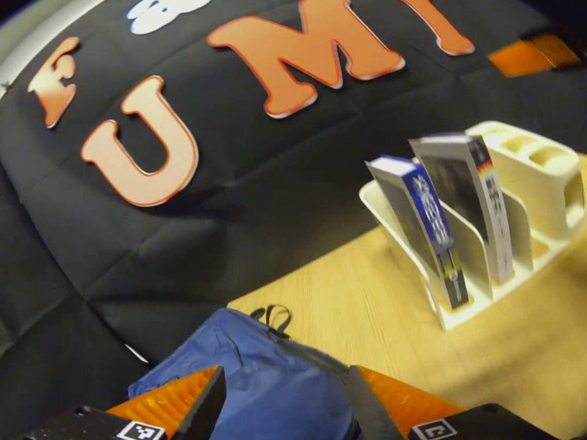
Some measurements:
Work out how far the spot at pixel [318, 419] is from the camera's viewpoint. approximately 8.4 in
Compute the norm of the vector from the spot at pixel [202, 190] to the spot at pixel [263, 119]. approximately 9.7 in
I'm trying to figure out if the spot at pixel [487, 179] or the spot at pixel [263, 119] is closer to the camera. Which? the spot at pixel [487, 179]
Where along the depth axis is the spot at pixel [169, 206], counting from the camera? approximately 25.5 in
